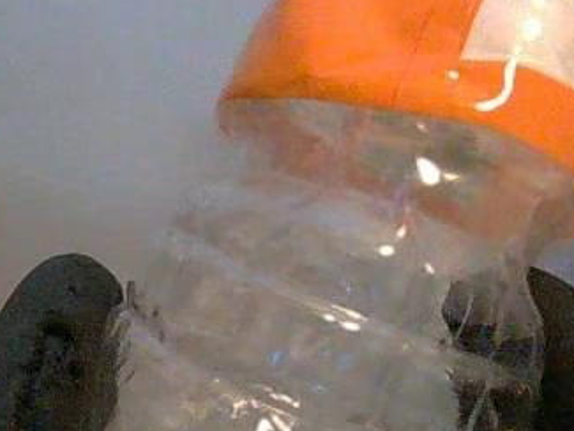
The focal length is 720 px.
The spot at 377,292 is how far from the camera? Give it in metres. 0.070 metres
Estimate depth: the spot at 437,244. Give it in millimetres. 71 millimetres
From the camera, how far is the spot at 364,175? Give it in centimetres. 7.1 centimetres
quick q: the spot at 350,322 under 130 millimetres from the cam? yes
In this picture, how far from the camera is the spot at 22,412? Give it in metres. 0.063 metres
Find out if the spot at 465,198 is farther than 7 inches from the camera no
